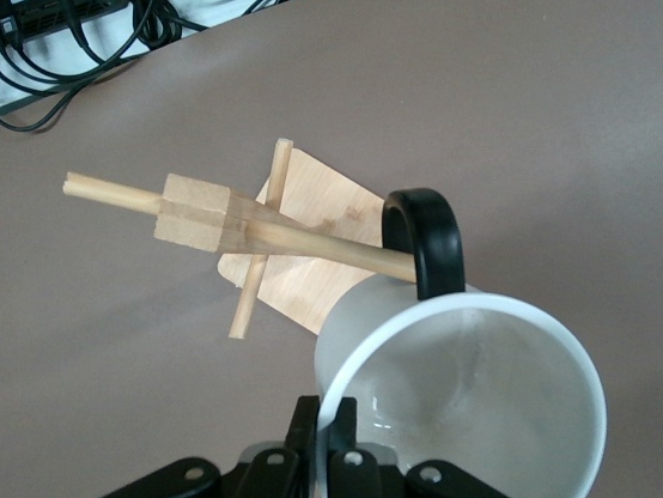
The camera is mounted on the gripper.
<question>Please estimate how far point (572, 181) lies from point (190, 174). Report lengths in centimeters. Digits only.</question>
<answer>41.9</answer>
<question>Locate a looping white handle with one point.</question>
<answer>Not in view</answer>
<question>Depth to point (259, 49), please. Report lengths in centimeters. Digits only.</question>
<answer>52.4</answer>
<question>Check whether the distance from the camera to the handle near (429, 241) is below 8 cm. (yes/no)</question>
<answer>No</answer>
